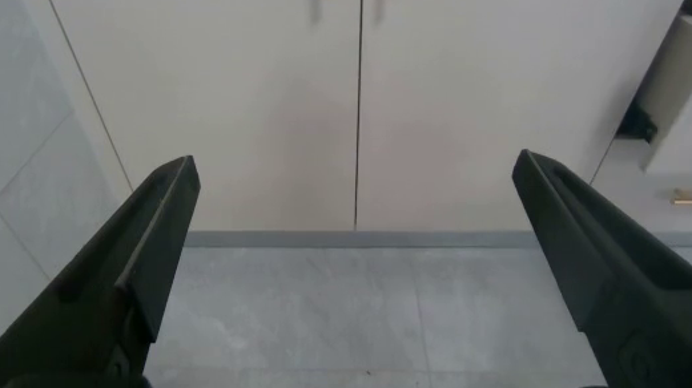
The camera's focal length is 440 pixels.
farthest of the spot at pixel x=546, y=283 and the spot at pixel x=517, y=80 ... The spot at pixel x=546, y=283
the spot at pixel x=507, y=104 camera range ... 67 centimeters
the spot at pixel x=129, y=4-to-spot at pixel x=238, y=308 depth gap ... 35 centimeters
